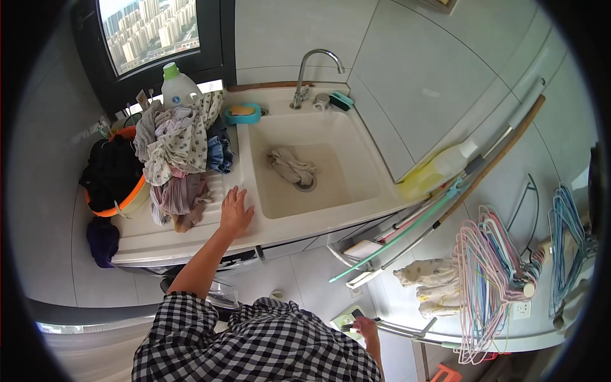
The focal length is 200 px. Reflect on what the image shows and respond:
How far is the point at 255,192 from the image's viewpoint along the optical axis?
1.908ft

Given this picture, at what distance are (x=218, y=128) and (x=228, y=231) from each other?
0.364 meters

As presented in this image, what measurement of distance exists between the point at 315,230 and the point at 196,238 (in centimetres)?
37.1

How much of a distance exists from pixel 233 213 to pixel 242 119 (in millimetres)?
402

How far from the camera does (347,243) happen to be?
1.389 m

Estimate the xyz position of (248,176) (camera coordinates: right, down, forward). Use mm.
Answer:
(-184, -45, 606)

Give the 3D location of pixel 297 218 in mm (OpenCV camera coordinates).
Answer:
(-25, 84, 583)

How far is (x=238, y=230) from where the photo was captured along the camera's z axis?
1.519 feet

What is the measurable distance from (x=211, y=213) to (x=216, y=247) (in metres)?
0.162

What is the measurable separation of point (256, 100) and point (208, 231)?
54.6 cm

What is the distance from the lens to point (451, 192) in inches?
21.59

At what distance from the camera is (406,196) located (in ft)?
2.086

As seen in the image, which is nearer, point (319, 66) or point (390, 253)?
point (319, 66)

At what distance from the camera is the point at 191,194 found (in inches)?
19.16

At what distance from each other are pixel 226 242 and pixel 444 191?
73.0 centimetres

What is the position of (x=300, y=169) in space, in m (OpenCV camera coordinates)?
(-0.023, -0.090, 0.842)

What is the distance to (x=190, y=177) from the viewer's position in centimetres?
49.7

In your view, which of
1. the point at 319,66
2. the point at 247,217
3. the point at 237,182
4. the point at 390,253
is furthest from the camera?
the point at 390,253

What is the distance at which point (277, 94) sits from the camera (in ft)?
2.435

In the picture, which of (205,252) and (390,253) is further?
(390,253)

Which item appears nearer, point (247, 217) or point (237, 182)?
point (247, 217)

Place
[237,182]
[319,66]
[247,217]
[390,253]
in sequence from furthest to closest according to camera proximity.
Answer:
[390,253], [319,66], [237,182], [247,217]

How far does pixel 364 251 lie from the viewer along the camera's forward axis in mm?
1149
